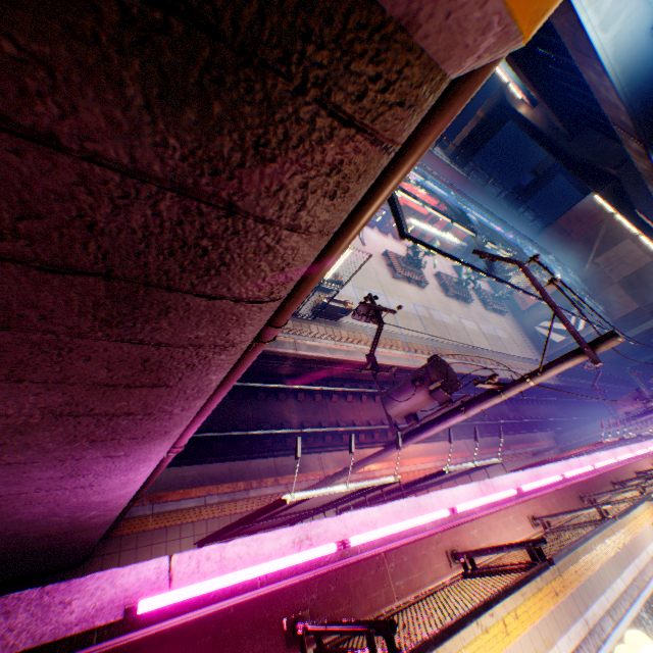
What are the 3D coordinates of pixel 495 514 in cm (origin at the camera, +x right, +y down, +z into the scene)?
(283, 315, 546)

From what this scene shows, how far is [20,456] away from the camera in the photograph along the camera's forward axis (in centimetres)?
209

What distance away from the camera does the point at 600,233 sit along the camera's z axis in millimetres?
32500

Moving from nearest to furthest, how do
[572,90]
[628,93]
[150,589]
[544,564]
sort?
[150,589] < [544,564] < [628,93] < [572,90]

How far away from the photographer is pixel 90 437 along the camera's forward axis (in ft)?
6.91

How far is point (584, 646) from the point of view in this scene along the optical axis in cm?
654

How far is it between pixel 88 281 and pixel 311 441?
13947mm

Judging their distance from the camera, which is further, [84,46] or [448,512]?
[448,512]

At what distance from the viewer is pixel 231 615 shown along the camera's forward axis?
110 inches

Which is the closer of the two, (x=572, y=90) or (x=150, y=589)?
(x=150, y=589)

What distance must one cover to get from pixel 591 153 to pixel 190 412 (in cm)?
3435

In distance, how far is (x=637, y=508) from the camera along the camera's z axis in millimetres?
11344

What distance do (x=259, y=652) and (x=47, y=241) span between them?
3.53m

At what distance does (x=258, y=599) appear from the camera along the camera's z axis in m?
2.98

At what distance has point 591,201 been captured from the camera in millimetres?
33500

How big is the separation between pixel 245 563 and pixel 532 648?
5.54 m

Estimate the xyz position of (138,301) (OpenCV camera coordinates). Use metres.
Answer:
(-0.72, -0.09, 1.24)

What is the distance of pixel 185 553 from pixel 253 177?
4.05m

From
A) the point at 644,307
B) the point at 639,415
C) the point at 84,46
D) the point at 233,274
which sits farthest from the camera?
the point at 644,307

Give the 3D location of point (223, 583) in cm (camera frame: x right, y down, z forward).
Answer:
(-97, 243, 309)

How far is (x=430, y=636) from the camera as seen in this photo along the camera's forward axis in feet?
7.84

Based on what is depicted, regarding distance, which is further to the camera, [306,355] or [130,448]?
[306,355]

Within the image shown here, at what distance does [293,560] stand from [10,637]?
2.34m
